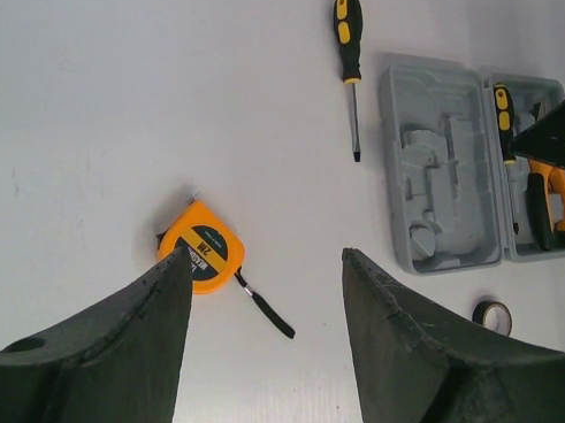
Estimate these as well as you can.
Input: Someone behind the camera has a finger on the screwdriver at (346, 8). Should I tell them to slide it left or right to reach the tape measure at (216, 252)?
Output: left
Input: Suppose the screwdriver at (346, 8) and the tape measure at (216, 252) trade spots. Would the screwdriver at (346, 8) then be the one farther left in the image?
Output: yes
Input: A curtain is raised over the photo from its bottom edge. Which of the tape measure at (216, 252) or the screwdriver at (346, 8) gets covered first?
Output: the tape measure
